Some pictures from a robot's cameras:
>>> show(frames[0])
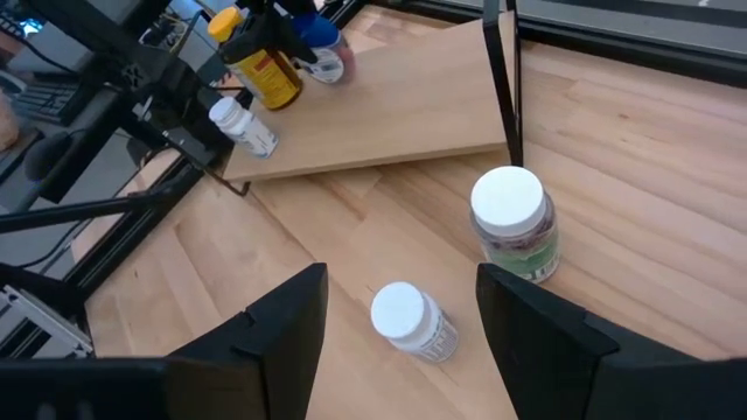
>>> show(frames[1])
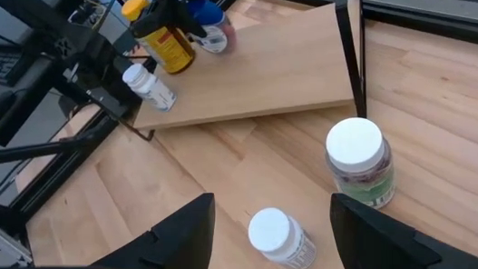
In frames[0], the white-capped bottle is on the left.
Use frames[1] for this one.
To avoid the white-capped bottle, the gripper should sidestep right.
